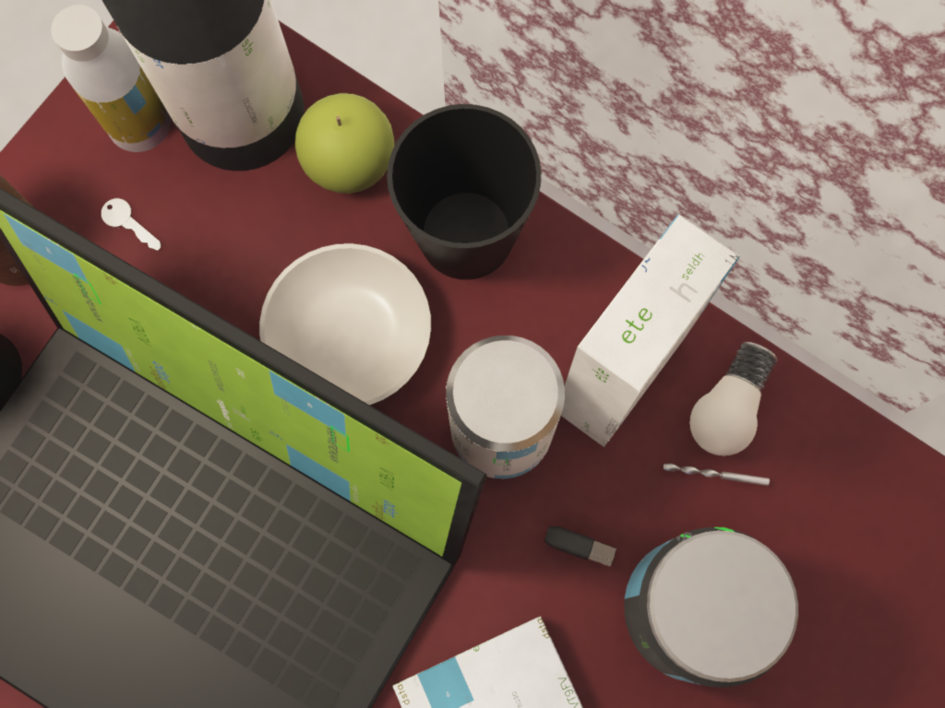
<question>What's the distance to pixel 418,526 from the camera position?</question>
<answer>69.3 cm</answer>
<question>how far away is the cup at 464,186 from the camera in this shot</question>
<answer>79.1 cm</answer>
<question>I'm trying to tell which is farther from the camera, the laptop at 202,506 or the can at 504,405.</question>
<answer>the laptop</answer>
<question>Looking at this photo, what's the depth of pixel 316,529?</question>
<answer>73.8 cm</answer>
